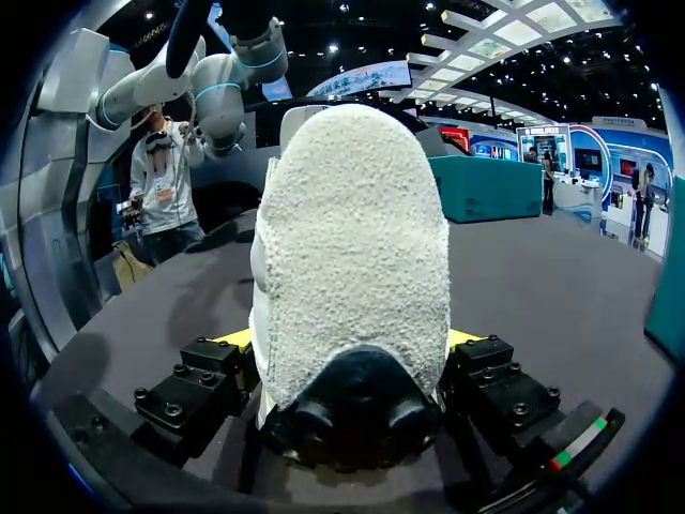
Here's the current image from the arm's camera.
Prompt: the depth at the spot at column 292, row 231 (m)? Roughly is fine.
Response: 0.06 metres.

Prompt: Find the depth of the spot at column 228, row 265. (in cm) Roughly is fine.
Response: 31 centimetres.

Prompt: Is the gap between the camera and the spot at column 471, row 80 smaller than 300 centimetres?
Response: No.

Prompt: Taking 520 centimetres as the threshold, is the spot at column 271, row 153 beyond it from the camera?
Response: No.

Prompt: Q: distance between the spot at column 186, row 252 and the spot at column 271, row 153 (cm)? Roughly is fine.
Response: 234 centimetres.

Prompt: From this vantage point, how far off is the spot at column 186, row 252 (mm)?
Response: 399 millimetres.

